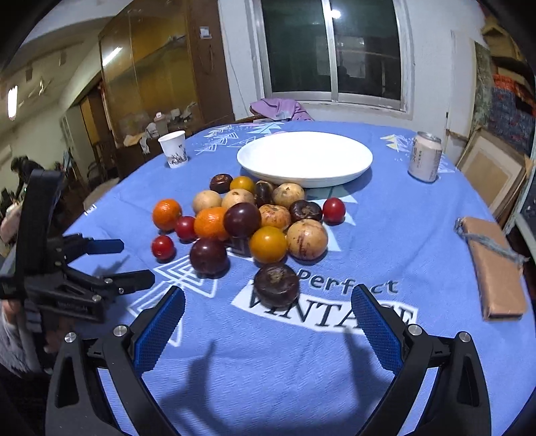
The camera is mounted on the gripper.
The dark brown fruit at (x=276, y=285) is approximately 3.9 centimetres in width.
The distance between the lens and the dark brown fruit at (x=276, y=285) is 17.1 centimetres.
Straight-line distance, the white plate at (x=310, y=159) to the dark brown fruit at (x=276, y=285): 30.3 centimetres.
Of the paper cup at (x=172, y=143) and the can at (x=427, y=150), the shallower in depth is the can.
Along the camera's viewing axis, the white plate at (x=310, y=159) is 39.7 centimetres out.
